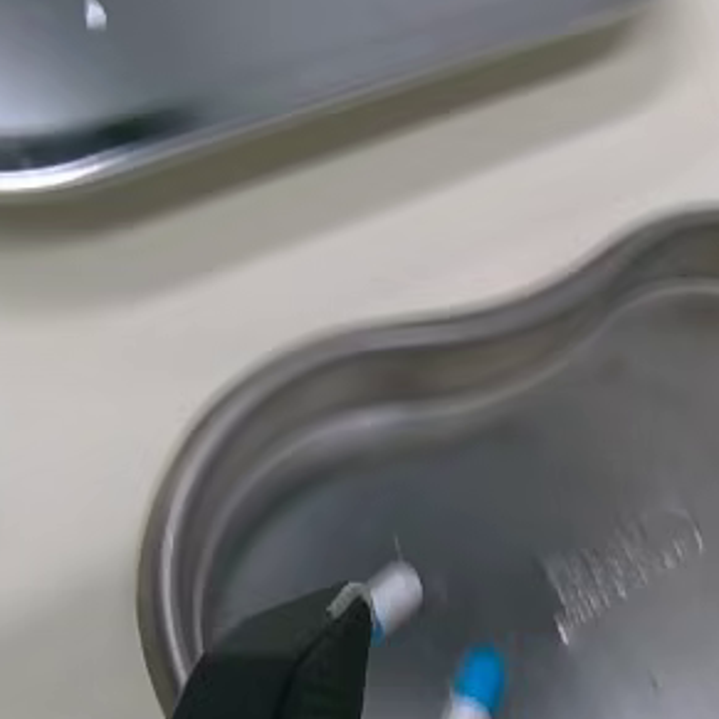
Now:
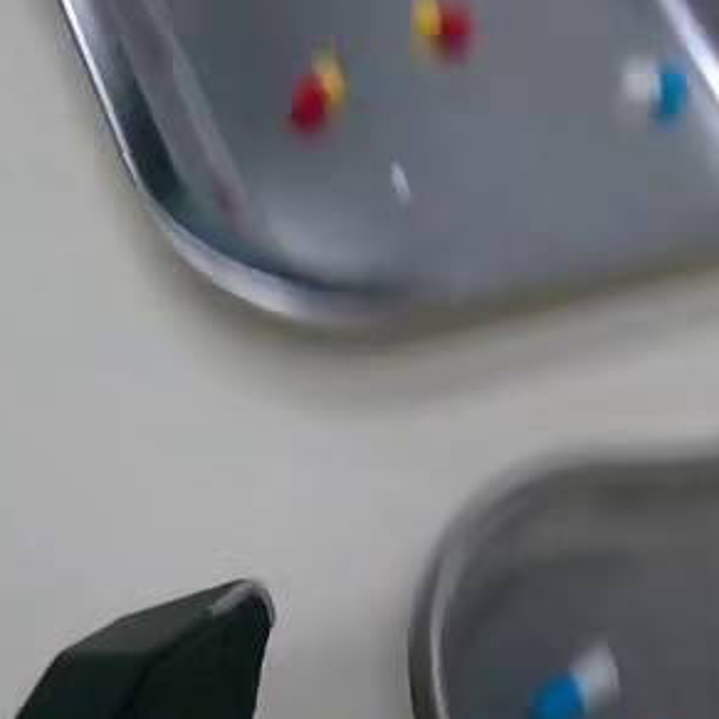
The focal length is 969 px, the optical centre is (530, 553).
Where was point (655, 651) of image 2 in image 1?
[464, 554]
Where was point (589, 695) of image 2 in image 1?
[387, 612]
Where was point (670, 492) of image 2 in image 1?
[463, 363]
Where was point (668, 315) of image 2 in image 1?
[451, 148]
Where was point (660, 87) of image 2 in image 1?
out of view
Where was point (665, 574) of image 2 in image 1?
[469, 462]
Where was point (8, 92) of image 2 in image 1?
out of view
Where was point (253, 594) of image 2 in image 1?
on the gripper
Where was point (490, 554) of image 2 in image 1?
[238, 465]
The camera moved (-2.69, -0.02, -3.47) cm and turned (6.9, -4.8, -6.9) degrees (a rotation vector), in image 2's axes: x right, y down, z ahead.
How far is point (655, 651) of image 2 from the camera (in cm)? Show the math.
Match in image 1: (464, 554)
Lens distortion: small
With the camera's turn undone = (464, 554) rotated by (-6.9, 4.8, 6.9) degrees = (538, 668)
Disparity in x = 538 − 655 = -117 px
Pixels from centre = 538 − 530 = 8 px
Depth = (focal length × move right − pixels from centre × move ahead) ÷ disparity = (969 × (-2.69) − 8 × (-3.47)) ÷ (-117) = (-2606.61 − (-27.76)) ÷ (-117) = -2578.85 ÷ (-117) = 22.0 cm
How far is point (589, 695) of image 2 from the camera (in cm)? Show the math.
Match in image 1: (387, 612)
Lens distortion: small
With the camera's turn undone = (387, 612) rotated by (-6.9, 4.8, 6.9) degrees = (455, 716)
Disparity in x = 455 − 589 = -134 px
Pixels from centre = 455 − 530 = -75 px
Depth = (focal length × move right − pixels from centre × move ahead) ÷ disparity = (969 × (-2.69) − (-75) × (-3.47)) ÷ (-134) = (-2606.61 − 260.25) ÷ (-134) = -2866.86 ÷ (-134) = 21.4 cm
